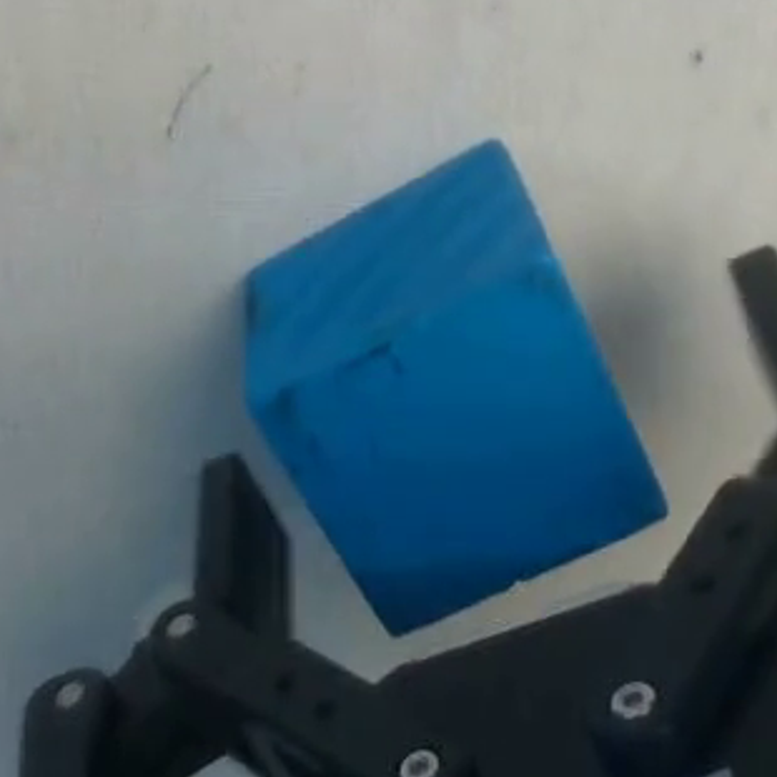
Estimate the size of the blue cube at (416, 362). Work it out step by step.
Actual size ~ 6.7 cm
Endpoints: (351, 217), (515, 580)
Apparent size = sqrt((515 - 351)**2 + (580 - 217)**2) = 398 px
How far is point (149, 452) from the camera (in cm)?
28.4
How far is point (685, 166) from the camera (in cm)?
25.6
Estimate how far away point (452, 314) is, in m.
0.21
